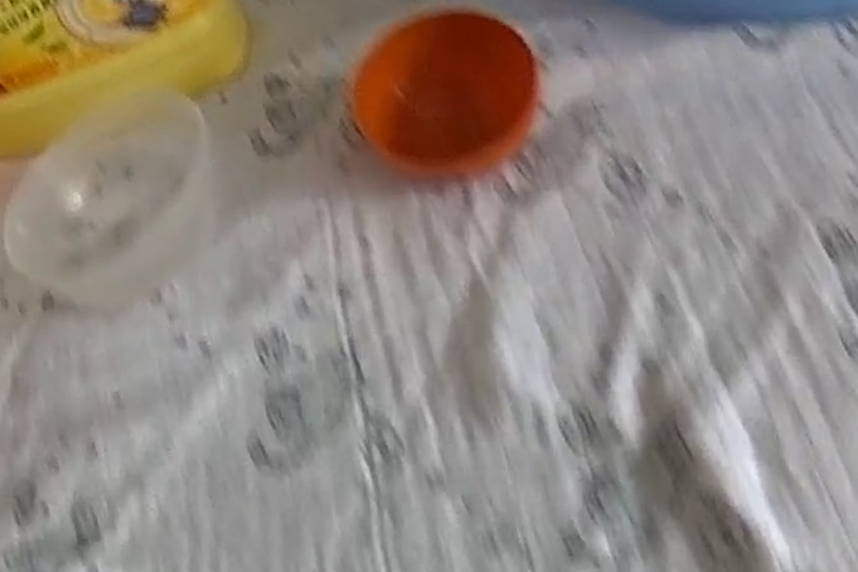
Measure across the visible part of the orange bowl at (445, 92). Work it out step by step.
Actual size: about 6.9 cm
Edges: (345, 96), (542, 96)
Size in the image = 542 - 345 = 197 px
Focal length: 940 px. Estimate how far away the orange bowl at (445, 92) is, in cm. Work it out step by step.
Distance from the camera = focal length * actual size / size in the image = 940 * 6.9 / 197 = 32.9 cm
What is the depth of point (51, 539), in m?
0.311
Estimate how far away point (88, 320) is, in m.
0.354
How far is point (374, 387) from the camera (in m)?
0.300
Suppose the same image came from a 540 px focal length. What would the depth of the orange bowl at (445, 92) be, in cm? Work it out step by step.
Distance from the camera = focal length * actual size / size in the image = 540 * 6.9 / 197 = 18.9 cm
